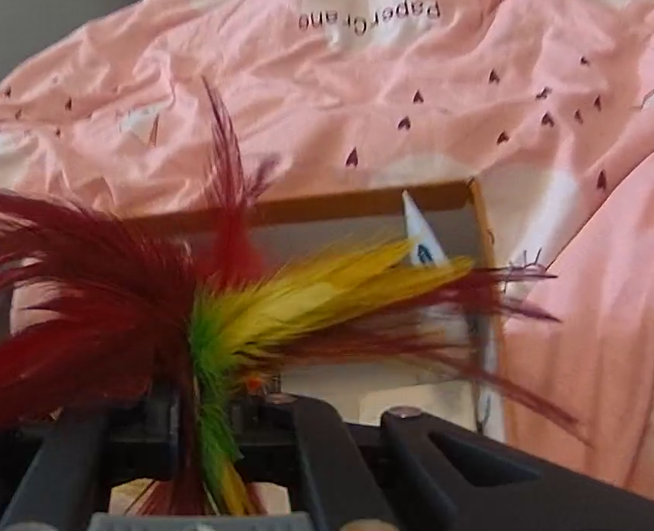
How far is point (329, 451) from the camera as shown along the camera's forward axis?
80 mm

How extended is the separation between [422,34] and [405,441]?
23.65 inches

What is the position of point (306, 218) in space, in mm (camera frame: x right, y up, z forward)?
(-10, 23, 288)

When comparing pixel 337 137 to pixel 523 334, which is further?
pixel 337 137

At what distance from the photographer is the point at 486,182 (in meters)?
0.40

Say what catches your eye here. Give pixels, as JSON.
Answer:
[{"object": "feather toy", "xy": [134, 300]}]

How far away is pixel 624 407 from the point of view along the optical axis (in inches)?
10.27

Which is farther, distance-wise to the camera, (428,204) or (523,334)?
(523,334)

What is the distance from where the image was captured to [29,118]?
0.63 meters

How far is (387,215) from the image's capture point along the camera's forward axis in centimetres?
28.2

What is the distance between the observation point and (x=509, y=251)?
1.276ft

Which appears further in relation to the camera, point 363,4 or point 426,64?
point 363,4

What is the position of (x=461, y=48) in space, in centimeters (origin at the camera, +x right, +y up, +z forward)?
(15.0, 22.3, 57.1)

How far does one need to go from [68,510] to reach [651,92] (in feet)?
1.80

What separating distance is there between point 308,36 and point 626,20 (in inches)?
14.93

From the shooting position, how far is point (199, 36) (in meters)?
0.69

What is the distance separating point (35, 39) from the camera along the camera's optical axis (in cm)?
167.4

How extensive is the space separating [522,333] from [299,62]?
41.4 cm
